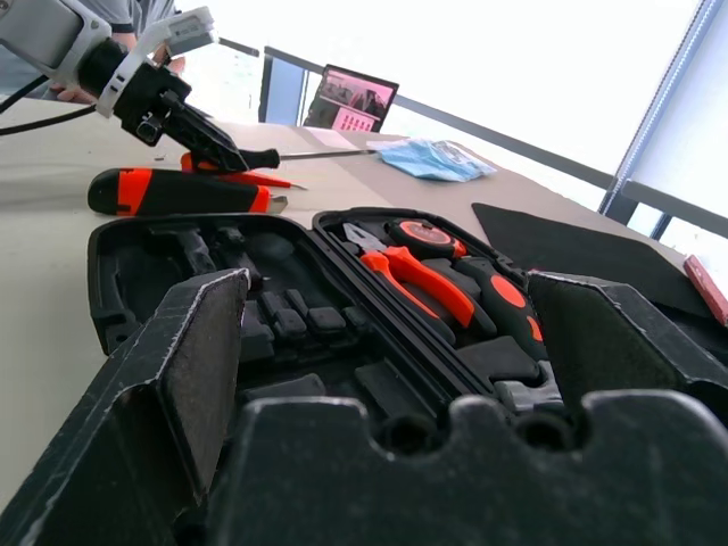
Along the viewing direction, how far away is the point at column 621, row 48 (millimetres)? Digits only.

836

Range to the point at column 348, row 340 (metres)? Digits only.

0.248

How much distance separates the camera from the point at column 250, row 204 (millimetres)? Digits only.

389

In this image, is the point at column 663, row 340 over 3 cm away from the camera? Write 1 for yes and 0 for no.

1

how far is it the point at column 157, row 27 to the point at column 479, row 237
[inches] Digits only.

14.2

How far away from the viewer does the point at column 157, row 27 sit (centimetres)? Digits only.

33.2

